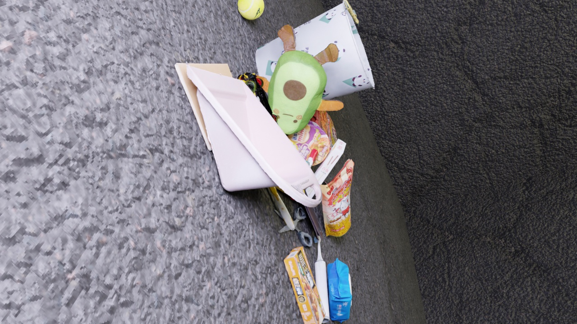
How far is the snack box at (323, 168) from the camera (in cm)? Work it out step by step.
Edge pixels: (343, 141), (307, 194)
Real span ≈ 16.6 cm
Span in pixels = sqrt((343 - 307)^2 + (194 - 141)^2) = 64 px
Focal length ≈ 410 px
Depth = focal length * real span / span in pixels = 410 * 16.6 / 64 = 106.3 cm
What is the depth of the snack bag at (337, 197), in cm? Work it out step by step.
Edge pixels: (347, 159), (343, 235)
Real span ≈ 20.1 cm
Span in pixels = sqrt((347 - 343)^2 + (235 - 159)^2) = 76 px
Depth = focal length * real span / span in pixels = 410 * 20.1 / 76 = 108.4 cm
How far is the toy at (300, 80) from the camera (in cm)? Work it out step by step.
Edge pixels: (289, 24), (289, 135)
Real span ≈ 24.7 cm
Span in pixels = 135 - 24 = 111 px
Depth = focal length * real span / span in pixels = 410 * 24.7 / 111 = 91.2 cm
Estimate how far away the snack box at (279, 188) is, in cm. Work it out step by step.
Edge pixels: (294, 141), (280, 191)
Real span ≈ 11.8 cm
Span in pixels = sqrt((294 - 280)^2 + (191 - 141)^2) = 52 px
Depth = focal length * real span / span in pixels = 410 * 11.8 / 52 = 93.0 cm
